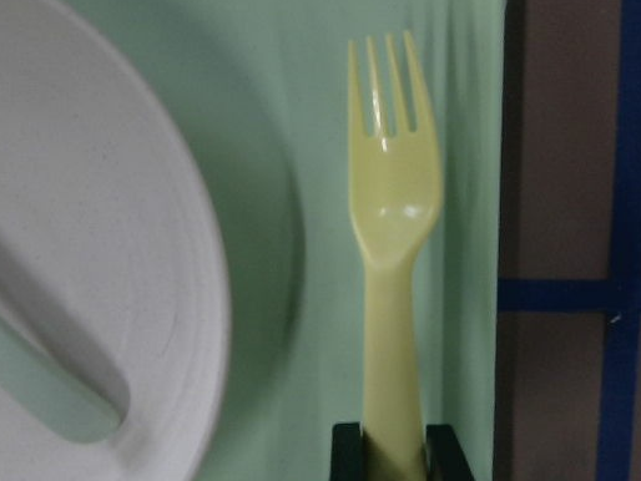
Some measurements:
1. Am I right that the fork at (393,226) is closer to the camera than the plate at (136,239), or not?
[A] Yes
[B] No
A
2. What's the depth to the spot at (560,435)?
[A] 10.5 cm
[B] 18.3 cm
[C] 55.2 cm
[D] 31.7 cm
B
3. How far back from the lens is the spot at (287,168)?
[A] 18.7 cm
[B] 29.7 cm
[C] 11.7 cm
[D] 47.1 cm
A
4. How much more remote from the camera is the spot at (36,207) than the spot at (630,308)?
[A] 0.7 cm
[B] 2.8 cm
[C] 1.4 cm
B
